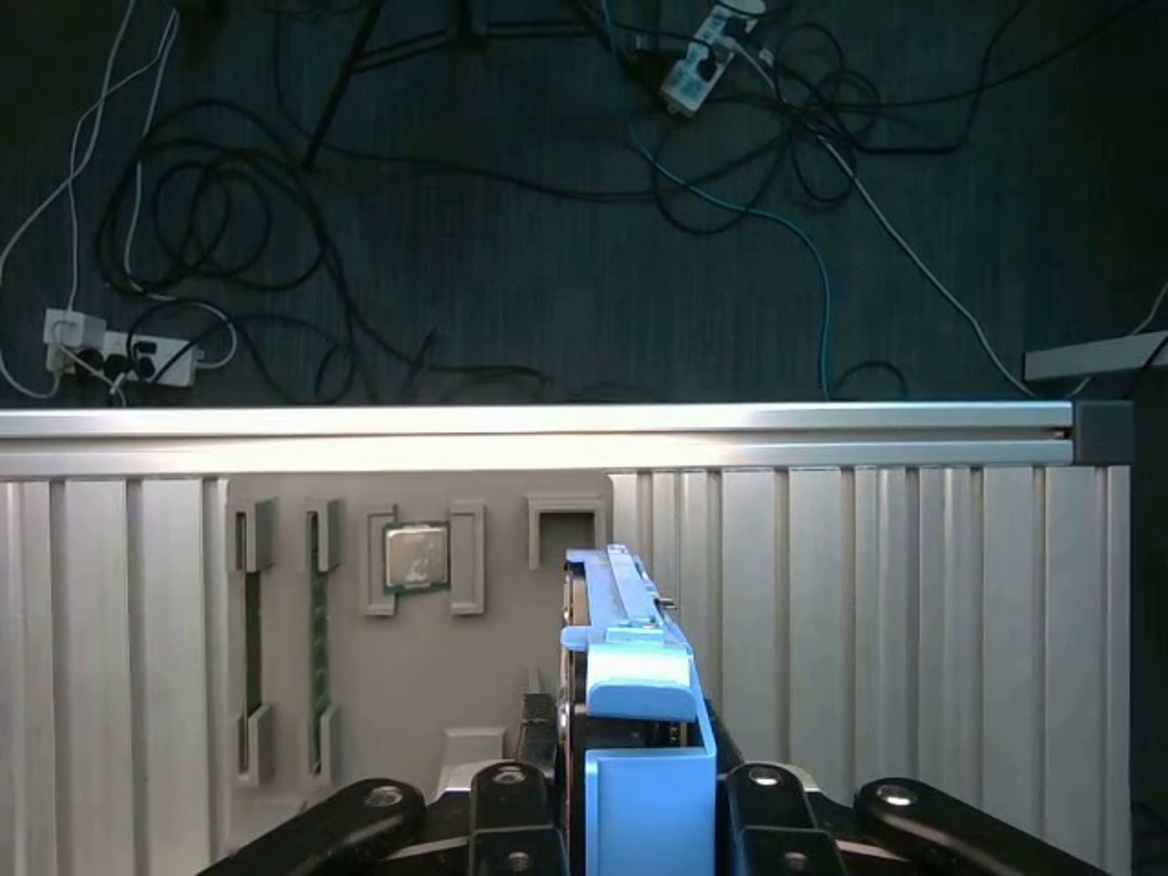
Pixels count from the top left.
Prompt: Is the processor chip's width under 2 cm? Yes or no?
Response: No.

Prompt: depth from camera for the memory stick
(in cm)
Response: Roughly 37.7 cm.

Prompt: Estimate the distance that separates the memory stick at pixel (x=314, y=630) and the grey fixture plate at pixel (x=495, y=639). (in cm)
Response: Roughly 9.5 cm.

Prompt: Do you think the processor chip or the disk is closer to the camera?
Response: The disk.

